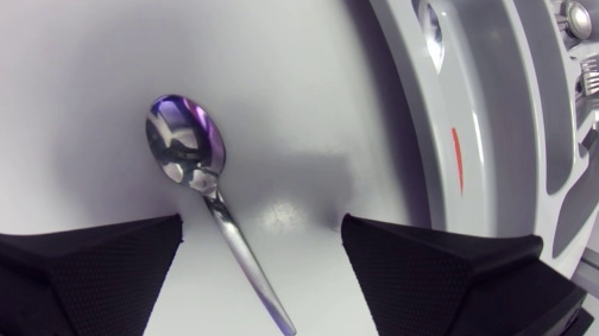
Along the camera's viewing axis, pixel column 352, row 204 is one hundred twenty-four millimetres out.
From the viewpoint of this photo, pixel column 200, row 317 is one hundred twenty-two millimetres away.
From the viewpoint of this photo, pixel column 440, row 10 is one hundred ten millimetres away.
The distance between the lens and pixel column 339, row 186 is one hundred twenty-one millimetres.
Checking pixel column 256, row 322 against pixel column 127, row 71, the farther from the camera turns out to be pixel column 256, row 322.
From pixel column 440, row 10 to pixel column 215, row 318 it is two hundred one millimetres.
